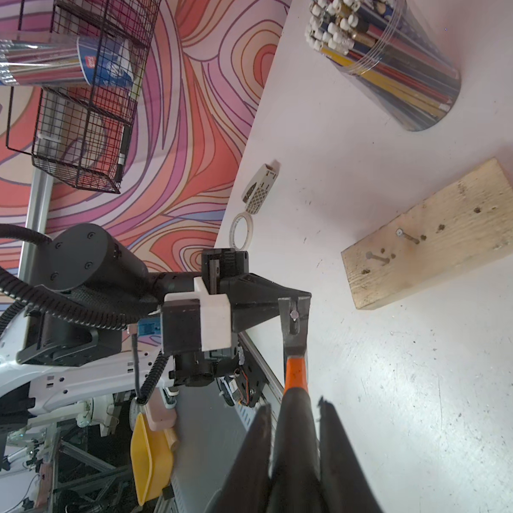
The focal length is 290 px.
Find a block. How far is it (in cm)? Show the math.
Location: (444, 236)
Opposite edges: (410, 208), (453, 276)
Size in pixels = sqrt((453 - 410)^2 + (276 - 208)^2) = 80 px
Physical size ≈ 8.5 cm
Depth = focal length * physical size / size in pixels = 290 * 8.5 / 80 = 30.8 cm
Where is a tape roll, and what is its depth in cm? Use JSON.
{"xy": [242, 231], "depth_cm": 67.9}
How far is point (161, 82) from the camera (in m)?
0.602
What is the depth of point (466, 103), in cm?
34.4
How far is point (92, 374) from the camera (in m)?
0.446
